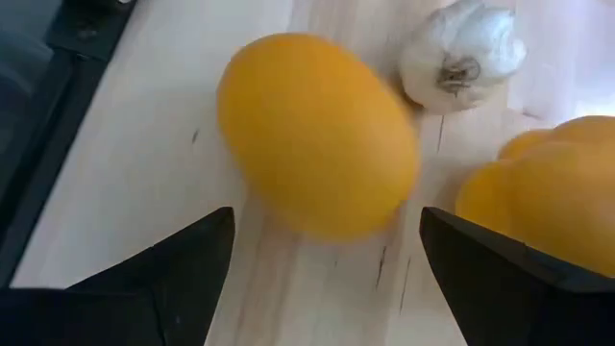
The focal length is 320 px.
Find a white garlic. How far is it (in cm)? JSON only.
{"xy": [464, 51], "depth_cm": 12.3}
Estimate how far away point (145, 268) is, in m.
0.065
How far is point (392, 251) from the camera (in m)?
0.141
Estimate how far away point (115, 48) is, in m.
0.135
